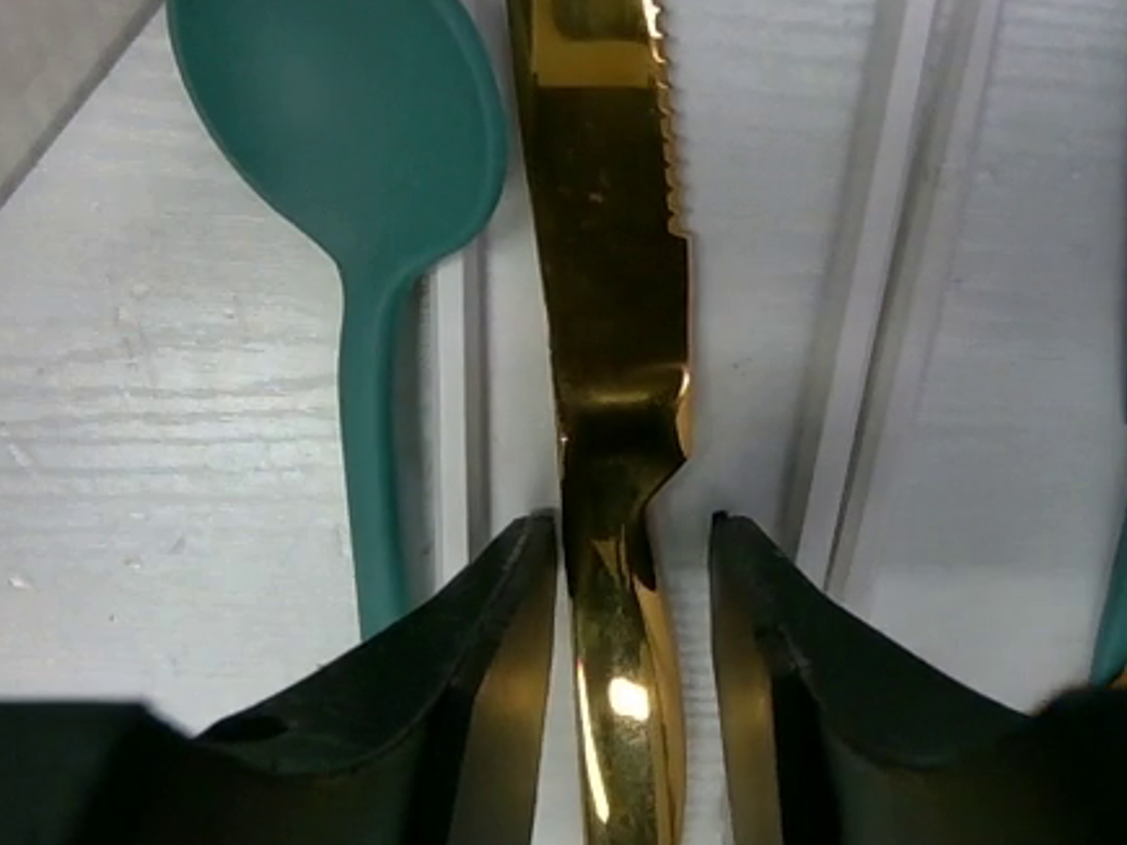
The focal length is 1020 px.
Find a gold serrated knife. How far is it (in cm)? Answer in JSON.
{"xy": [589, 55], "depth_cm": 11.9}
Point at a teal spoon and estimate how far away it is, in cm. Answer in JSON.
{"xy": [335, 68], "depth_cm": 10.8}
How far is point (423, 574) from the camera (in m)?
0.153
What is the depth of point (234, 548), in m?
0.151
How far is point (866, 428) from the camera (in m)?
0.144
